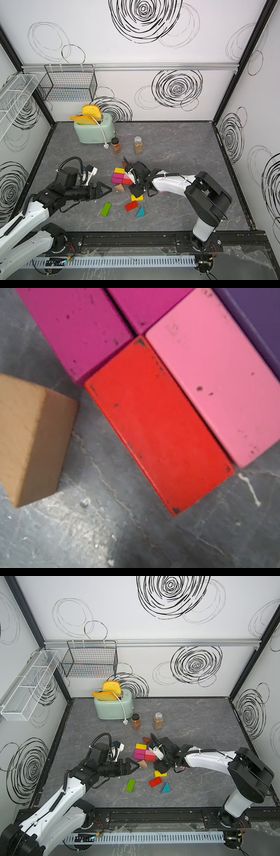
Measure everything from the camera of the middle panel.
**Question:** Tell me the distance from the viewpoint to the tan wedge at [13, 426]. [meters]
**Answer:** 0.087 m

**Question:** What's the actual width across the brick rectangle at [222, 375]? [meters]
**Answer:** 0.029 m

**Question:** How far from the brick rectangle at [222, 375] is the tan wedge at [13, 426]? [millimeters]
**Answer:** 76 mm

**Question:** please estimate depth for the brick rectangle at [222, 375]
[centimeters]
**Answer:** 9.4 cm

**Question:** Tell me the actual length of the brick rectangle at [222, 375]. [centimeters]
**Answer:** 6.0 cm

